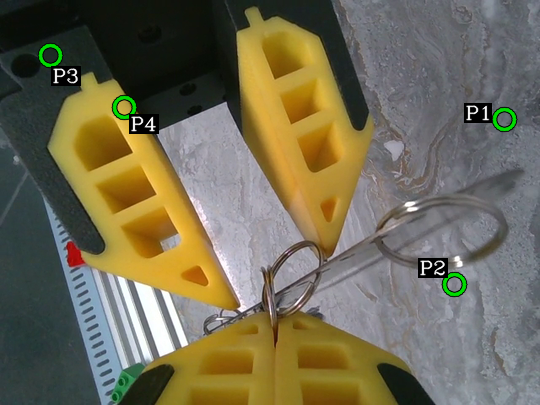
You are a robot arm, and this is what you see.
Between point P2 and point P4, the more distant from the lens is point P2.
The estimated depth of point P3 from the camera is 7 centimetres.
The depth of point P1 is 32 centimetres.
